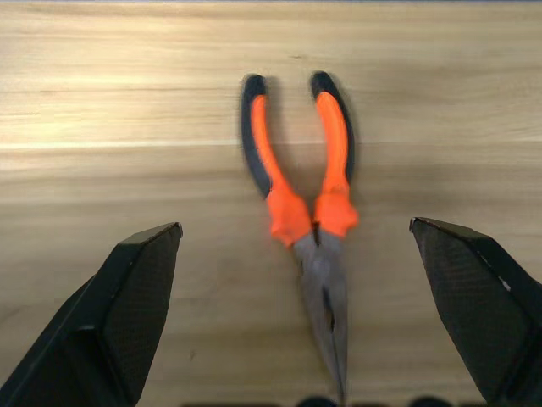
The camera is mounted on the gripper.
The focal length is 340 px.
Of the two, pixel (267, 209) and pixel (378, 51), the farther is pixel (378, 51).
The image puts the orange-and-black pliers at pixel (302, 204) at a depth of 156 millimeters.
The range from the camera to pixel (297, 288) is 157 millimeters.
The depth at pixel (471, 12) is 213 millimeters.
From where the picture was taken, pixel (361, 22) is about 205 millimeters away.
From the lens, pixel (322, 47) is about 198 millimeters away.
